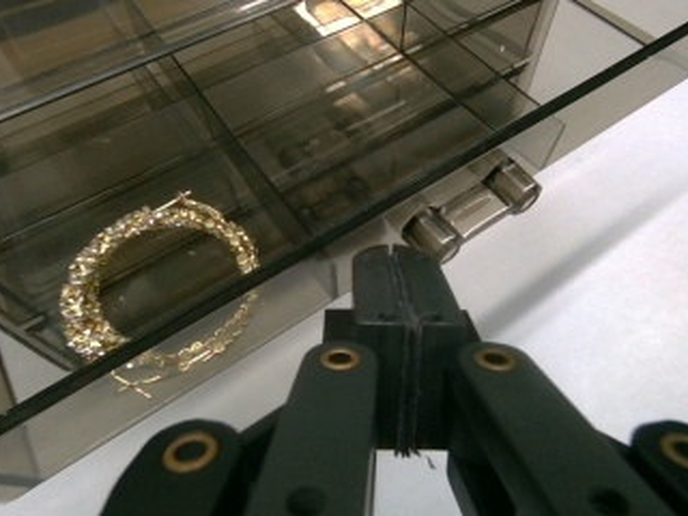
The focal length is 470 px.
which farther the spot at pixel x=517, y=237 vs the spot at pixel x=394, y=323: The spot at pixel x=517, y=237.
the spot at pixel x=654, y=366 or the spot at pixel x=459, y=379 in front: The spot at pixel x=459, y=379.
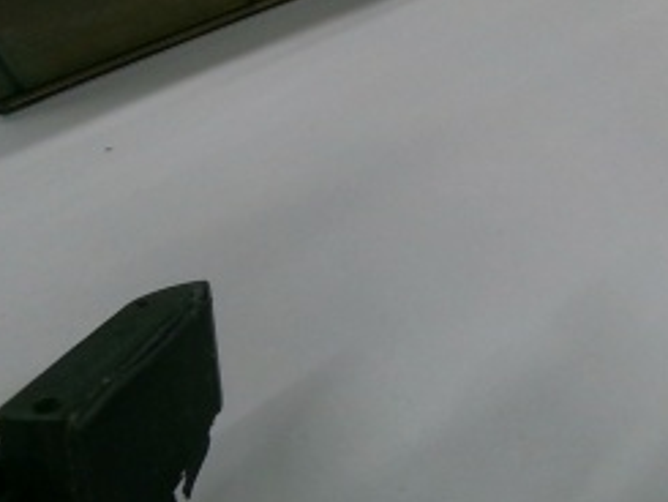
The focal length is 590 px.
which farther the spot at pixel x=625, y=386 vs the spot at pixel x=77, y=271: The spot at pixel x=77, y=271.
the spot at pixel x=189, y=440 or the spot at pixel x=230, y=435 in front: The spot at pixel x=189, y=440.
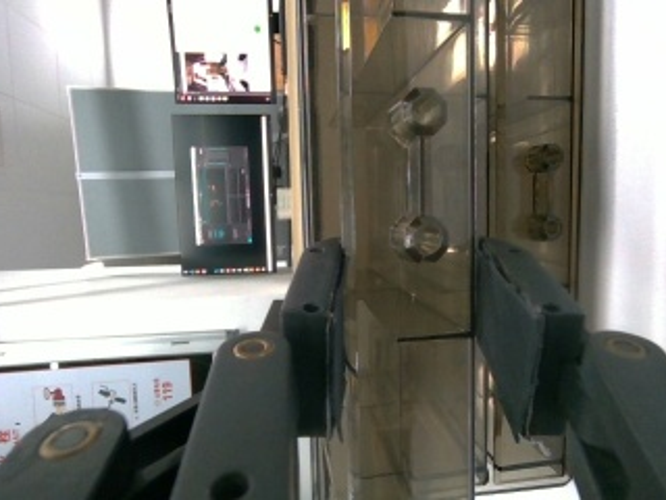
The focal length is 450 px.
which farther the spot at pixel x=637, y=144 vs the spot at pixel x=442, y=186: The spot at pixel x=637, y=144.
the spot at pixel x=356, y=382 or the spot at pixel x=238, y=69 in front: The spot at pixel x=356, y=382.
